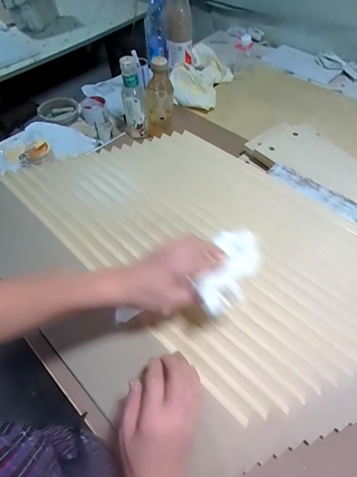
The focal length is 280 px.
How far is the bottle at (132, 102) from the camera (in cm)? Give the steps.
Edges: (129, 56), (137, 139)
Real size ≈ 22.2 cm
Size in pixels = √((137 - 129)² + (139 - 56)²) = 83 px
Distance = focal length · real size / size in pixels = 280 · 22.2 / 83 = 74.9 cm
